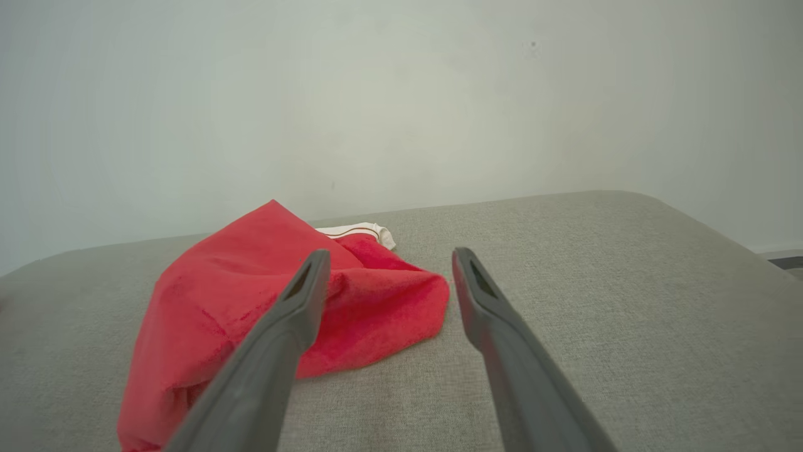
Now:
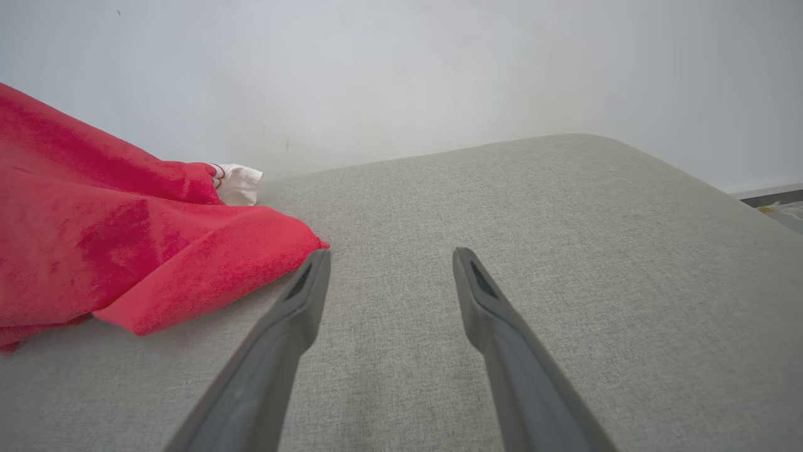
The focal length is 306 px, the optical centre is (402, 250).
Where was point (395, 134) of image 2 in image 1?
[435, 181]
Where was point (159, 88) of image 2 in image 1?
[227, 133]
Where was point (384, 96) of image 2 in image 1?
[427, 147]
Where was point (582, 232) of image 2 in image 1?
[625, 299]
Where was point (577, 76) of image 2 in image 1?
[614, 134]
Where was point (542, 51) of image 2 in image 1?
[580, 110]
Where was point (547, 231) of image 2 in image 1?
[591, 296]
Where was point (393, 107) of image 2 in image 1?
[435, 157]
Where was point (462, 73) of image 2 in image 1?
[502, 129]
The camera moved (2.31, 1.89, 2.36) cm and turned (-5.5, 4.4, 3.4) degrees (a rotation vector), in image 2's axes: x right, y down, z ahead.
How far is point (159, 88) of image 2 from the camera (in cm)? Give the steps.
Match in image 1: (227, 133)
Lens distortion: too large to triangulate
Depth ≈ 49.2 cm
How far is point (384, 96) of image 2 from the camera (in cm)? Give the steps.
Match in image 1: (427, 147)
Lens distortion: small
Corrected for the turn = (427, 147) rotated by (5.5, -4.4, -3.4) degrees = (397, 113)
Parallax in y = 113 − 96 = 17 px
Pixels from centre = 113 − 250 = -137 px
Depth = (focal length × move down − pixels from centre × move ahead) ÷ parallax = (306 × 1.89 − (-137) × 2.36) ÷ 17 = (578.34 − (-323.32)) ÷ 17 = 901.66 ÷ 17 = 53.0 cm
